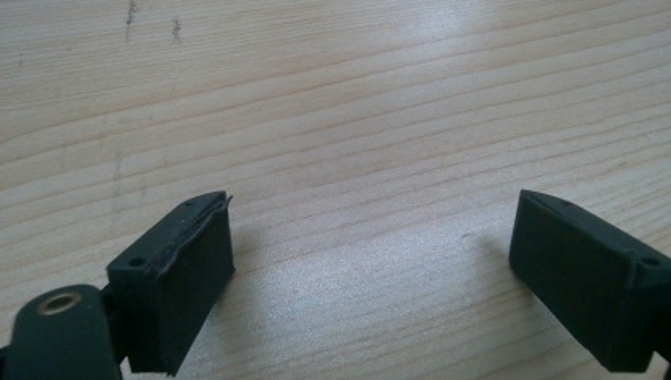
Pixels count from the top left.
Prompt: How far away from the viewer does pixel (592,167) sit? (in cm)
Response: From where the picture was taken, pixel (592,167) is about 12.0 cm away.

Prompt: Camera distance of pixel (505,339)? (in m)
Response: Measured from the camera, pixel (505,339) is 0.094 m away.

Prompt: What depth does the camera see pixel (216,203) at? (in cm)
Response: The distance from the camera to pixel (216,203) is 8.4 cm.

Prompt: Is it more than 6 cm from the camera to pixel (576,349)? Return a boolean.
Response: true

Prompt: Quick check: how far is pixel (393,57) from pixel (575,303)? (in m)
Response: The distance separating pixel (393,57) and pixel (575,303) is roughly 0.110 m.

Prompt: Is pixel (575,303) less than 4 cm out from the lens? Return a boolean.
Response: false

